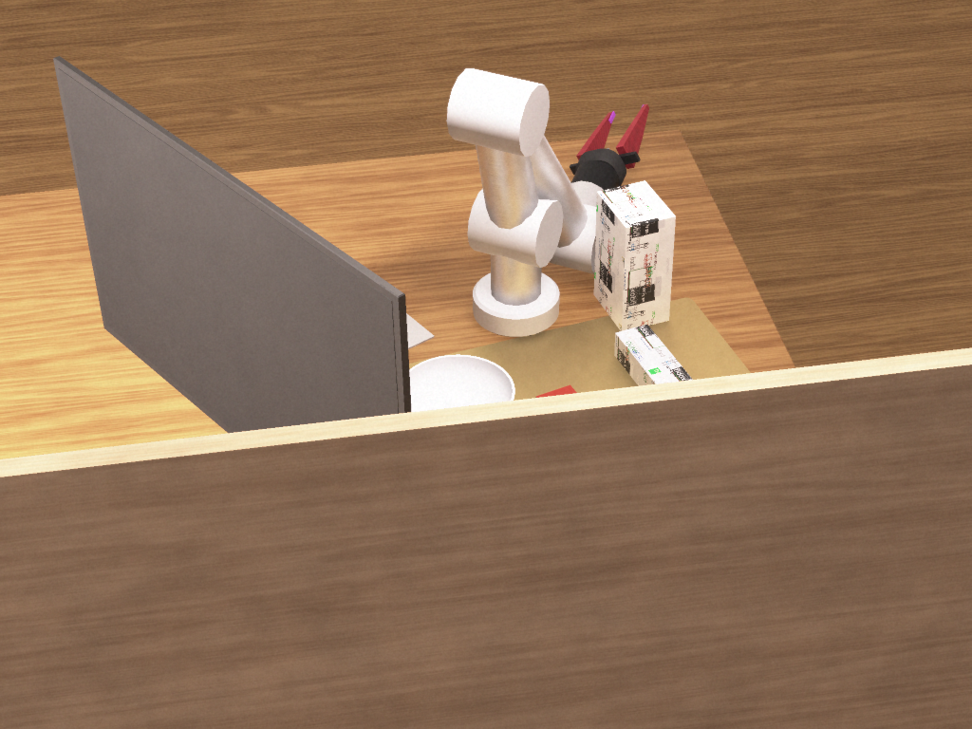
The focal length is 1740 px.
> Which one is closer up, point column 188, row 270 or the box near column 633, row 255?
point column 188, row 270
> Identify whichever of the monitor near column 226, row 280 and point column 570, row 382 lies farther from the camera.
point column 570, row 382
> How far from the camera would you say point column 429, row 359 is, in m?
around 2.08 m
> Work out whether point column 663, row 285 or point column 233, row 271 is the more distant one.
point column 663, row 285
> Find the depth of point column 50, row 693. (in m)
around 1.41 m
